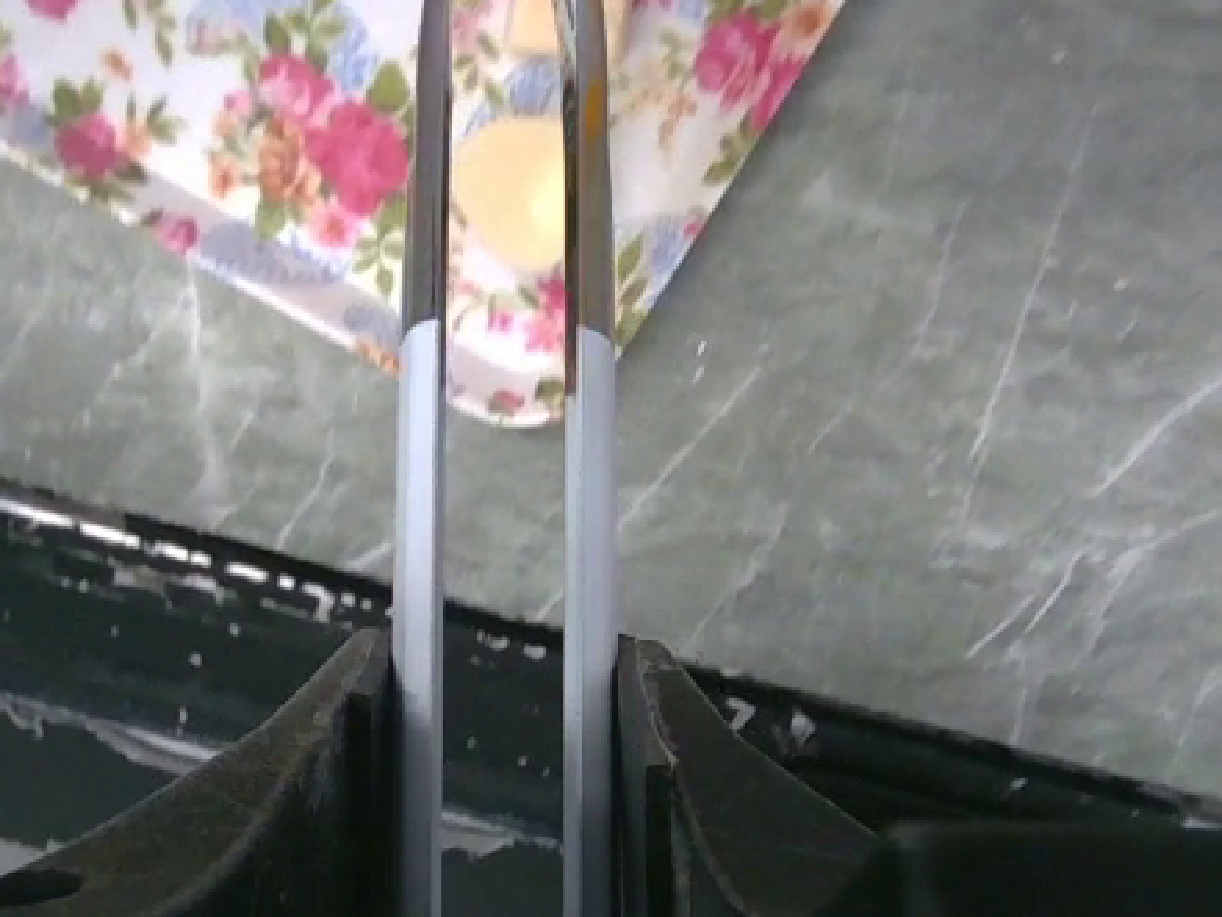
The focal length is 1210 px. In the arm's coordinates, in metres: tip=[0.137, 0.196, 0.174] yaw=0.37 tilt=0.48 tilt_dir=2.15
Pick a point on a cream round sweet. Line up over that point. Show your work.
Cream round sweet: at (508, 181)
Spot straight below the gripper: (612, 327)
Offset right in the image ≈ -0.024 m
Offset up in the image ≈ 0.038 m
Image right, in the arm's axes = (cos(yaw), sin(yaw)) = (cos(0.37), sin(0.37)) = (0.932, 0.362)
Image up, in the arm's axes = (-sin(yaw), cos(yaw)) = (-0.362, 0.932)
Move = offset right × image right + offset up × image up = -0.024 × (0.932, 0.362) + 0.038 × (-0.362, 0.932) = (-0.036, 0.027) m
New position = tip + move = (0.137, 0.196) + (-0.036, 0.027) = (0.101, 0.223) m
Length of the move = √((-0.036)² + 0.027²) = 0.045 m
Lined up before the move (within 0.02 m)? 0.045 ≥ 0.02, so no
